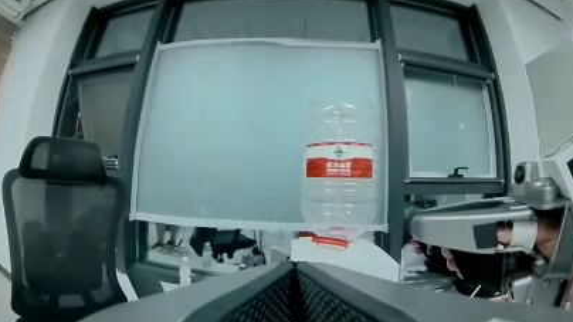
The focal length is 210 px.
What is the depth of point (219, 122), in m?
1.256
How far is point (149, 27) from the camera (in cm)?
124.5
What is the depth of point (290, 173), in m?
1.220
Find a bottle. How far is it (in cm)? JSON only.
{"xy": [339, 195], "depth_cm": 56.9}
